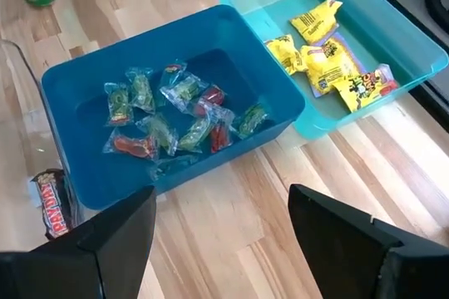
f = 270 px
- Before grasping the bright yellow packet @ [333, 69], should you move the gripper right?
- Yes.
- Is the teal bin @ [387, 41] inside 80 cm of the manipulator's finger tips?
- Yes.
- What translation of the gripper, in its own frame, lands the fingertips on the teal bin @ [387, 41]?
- Right by 24.9 cm, up by 6.7 cm, forward by 30.8 cm.
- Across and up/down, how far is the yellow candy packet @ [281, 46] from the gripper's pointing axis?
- Right by 10.4 cm, up by 5.9 cm.
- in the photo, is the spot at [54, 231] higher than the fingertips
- No.
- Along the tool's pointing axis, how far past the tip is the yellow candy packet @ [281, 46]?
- 31.6 cm.
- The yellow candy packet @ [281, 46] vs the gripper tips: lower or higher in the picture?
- Higher.
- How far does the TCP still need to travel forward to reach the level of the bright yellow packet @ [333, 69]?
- 28.4 cm.
